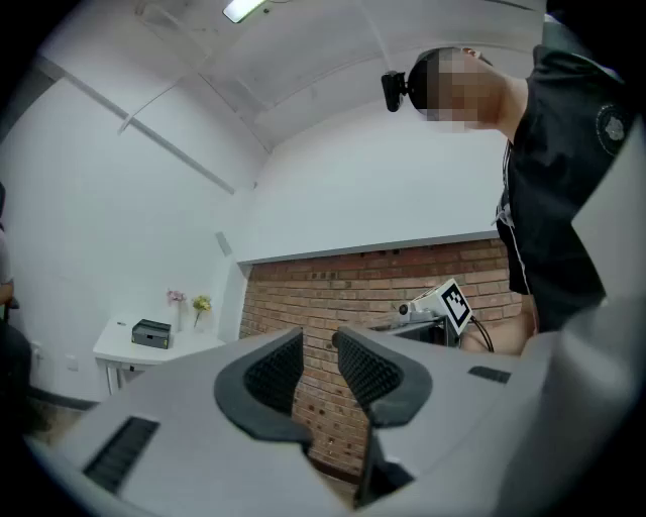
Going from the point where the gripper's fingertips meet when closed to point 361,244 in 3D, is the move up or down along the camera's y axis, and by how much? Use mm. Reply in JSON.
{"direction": "up", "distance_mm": 117}

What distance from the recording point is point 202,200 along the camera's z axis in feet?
3.689

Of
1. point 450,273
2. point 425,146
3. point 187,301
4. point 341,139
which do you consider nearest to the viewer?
point 450,273

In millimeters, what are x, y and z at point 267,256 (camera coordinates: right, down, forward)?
(-393, -2, 1059)

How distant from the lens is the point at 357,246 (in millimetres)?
783

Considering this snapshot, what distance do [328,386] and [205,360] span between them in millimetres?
928

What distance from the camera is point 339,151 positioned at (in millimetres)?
1128

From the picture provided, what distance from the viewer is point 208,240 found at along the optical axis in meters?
1.168

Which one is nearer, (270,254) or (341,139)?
(270,254)

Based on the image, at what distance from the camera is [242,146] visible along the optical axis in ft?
4.661

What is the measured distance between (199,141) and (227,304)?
1.536 m

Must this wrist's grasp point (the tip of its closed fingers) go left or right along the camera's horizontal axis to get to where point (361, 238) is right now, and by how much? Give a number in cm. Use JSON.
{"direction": "right", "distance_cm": 19.7}

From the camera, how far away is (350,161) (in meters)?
1.026

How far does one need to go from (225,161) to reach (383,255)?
5.619ft

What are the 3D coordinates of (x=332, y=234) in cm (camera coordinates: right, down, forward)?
(5.7, -13.0, 86.9)

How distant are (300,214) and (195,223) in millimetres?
933

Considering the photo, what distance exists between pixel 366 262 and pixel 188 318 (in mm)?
1405

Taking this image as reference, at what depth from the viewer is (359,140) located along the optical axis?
1.072 m

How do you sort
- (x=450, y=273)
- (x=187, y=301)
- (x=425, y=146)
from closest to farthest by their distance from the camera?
1. (x=450, y=273)
2. (x=425, y=146)
3. (x=187, y=301)

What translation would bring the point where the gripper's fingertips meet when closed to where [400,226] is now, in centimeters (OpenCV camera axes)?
(37.9, -20.6, 59.4)

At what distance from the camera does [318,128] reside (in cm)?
148.4

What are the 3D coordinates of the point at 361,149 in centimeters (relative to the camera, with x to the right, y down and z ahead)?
(30.4, -83.4, 102.0)

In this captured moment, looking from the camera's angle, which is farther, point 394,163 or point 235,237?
point 235,237

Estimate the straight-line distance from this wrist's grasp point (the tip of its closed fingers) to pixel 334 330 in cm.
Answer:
77.8

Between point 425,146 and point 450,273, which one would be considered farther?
point 425,146

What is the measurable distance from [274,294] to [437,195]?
1.238 metres

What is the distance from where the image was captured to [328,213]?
0.938 meters
